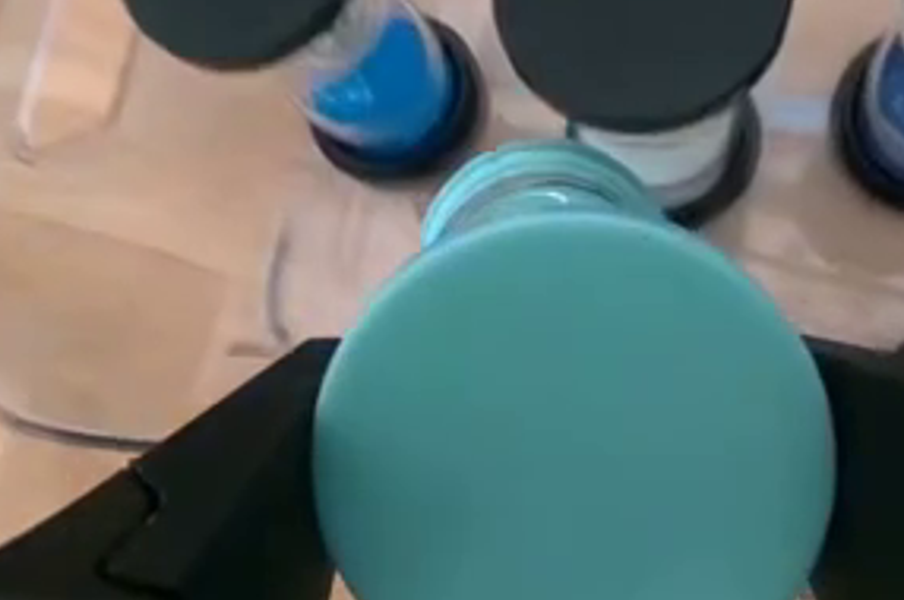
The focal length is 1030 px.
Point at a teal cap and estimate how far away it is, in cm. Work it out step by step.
Position in the image: (580, 456)
Edge pixels: (317, 461), (832, 461)
Span in pixels = 832 - 317 = 515 px
Real span ≈ 4.3 cm
Distance from the camera = focal length · real span / span in pixels = 1030 · 4.3 / 515 = 8.6 cm
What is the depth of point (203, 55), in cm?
17.4
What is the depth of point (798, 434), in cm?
8.4
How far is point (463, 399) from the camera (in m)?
0.085
